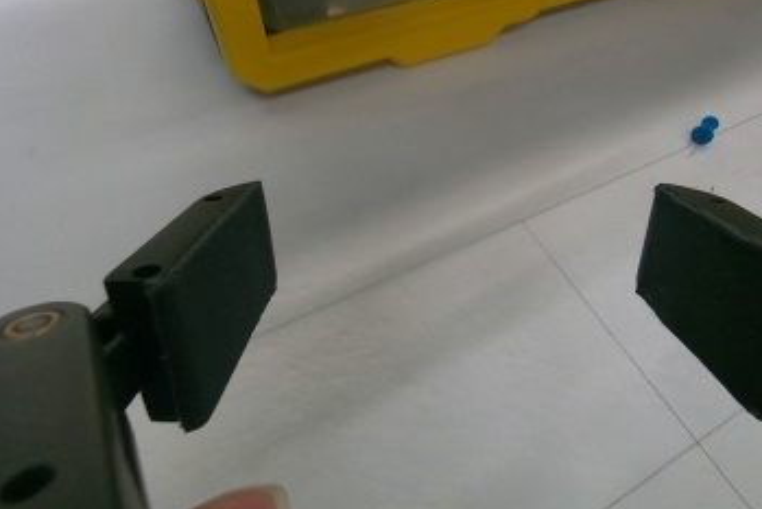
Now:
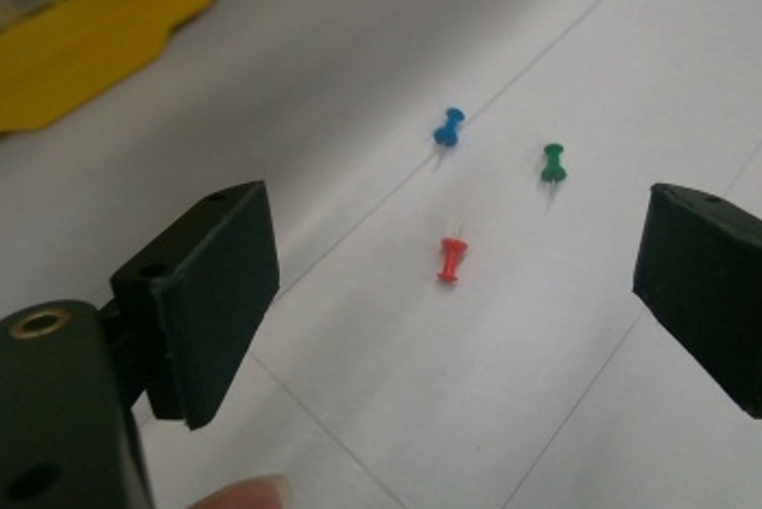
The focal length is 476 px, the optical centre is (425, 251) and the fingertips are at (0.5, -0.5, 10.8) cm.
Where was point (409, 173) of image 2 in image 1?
[667, 153]
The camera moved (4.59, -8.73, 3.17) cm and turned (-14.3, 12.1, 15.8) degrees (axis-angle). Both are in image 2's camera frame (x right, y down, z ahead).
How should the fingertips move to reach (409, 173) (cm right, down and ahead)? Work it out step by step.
Same point in image 1: (667, 153)
Lens distortion: small
With the camera's turn undone = (667, 153) rotated by (14.3, -12.1, -15.8) degrees = (517, -19)
Shift in y = -19 − 173 = -192 px
Pixels from centre = -19 − 251 = -270 px
Depth = (focal length × move down − pixels from centre × move ahead) / shift = (476 × (-8.73) − (-270) × 3.17) / (-192) = (-4155.48 − (-855.9)) / (-192) = -3299.58 / (-192) = 17.2 cm
Right of the camera = (x − centre x) × depth / focal length = (409 − 425) × 17.2 / 476 = -0.6 cm
Down from the camera = (y − centre y) × depth / focal length = (173 − 251) × 17.2 / 476 = -2.8 cm
Offset = (right, down, depth) − fingertips = (-0.6, -2.8, 17.2) − (0.5, -0.5, 10.8) = (-1.1, -2.3, 6.4) cm
Between the fingers? no
